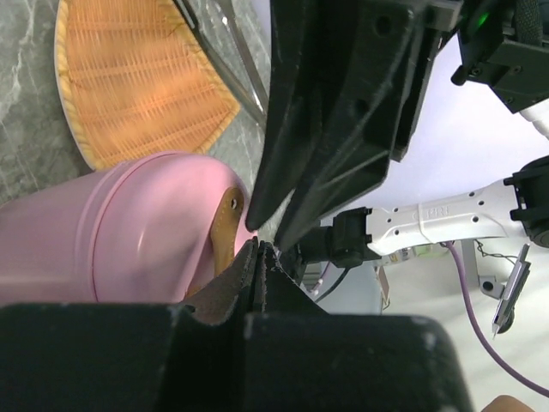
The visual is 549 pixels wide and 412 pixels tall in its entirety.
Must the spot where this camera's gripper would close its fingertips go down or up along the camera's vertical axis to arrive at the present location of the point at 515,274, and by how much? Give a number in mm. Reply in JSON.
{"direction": "down", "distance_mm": 114}

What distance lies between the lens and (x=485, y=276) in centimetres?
84.6

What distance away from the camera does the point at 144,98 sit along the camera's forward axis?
35.5cm

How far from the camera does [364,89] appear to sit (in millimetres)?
143

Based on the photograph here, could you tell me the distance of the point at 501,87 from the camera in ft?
0.702

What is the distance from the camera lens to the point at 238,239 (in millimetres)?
198

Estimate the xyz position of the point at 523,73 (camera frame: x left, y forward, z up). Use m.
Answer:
(-0.153, 0.204, 0.083)

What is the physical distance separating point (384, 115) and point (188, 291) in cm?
12.8

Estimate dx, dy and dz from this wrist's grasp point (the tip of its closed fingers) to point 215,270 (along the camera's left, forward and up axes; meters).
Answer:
(0.023, 0.022, -0.014)

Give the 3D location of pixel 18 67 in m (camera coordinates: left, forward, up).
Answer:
(0.202, 0.263, 0.111)

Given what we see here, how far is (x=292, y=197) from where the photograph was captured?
0.167 m

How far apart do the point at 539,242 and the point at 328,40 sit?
0.362 m

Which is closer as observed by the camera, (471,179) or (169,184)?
(169,184)

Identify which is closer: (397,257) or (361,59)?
(361,59)

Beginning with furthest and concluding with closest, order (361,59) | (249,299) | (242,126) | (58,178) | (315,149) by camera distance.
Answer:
(242,126)
(58,178)
(315,149)
(361,59)
(249,299)

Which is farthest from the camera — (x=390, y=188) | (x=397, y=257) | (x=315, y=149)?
(x=397, y=257)

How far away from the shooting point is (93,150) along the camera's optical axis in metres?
0.268

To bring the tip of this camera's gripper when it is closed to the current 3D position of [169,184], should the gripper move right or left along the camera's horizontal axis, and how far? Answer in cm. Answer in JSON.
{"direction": "left", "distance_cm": 4.1}

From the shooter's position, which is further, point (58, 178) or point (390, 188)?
point (390, 188)

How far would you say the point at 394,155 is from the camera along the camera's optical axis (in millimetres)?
192

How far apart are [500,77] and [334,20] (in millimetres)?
128

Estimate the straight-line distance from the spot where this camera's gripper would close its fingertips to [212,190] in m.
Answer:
0.047

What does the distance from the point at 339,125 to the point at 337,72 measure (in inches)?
1.58

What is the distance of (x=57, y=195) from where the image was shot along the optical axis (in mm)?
189

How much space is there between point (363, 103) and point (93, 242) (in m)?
0.130

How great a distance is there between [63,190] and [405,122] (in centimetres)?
19.7

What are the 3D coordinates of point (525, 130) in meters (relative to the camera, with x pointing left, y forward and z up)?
(-0.481, 0.634, 0.148)
